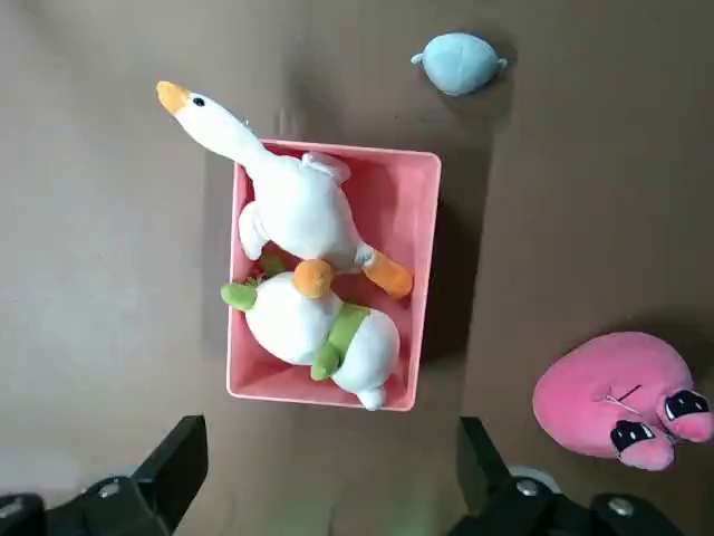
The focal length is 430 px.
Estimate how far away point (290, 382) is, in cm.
58.8
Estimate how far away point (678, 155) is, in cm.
58.6
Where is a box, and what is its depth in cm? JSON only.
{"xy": [391, 189], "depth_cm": 60.1}
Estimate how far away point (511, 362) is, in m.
0.636
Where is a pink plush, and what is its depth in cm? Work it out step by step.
Position in the image: (618, 399)
Opposite edges: (581, 346), (661, 468)
Size in the image = sqrt((661 - 581)^2 + (468 - 346)^2) = 146 px
True size ≈ 17.8 cm
Distance from the camera = focal length * true size / size in the image = 430 * 17.8 / 146 = 52.4 cm
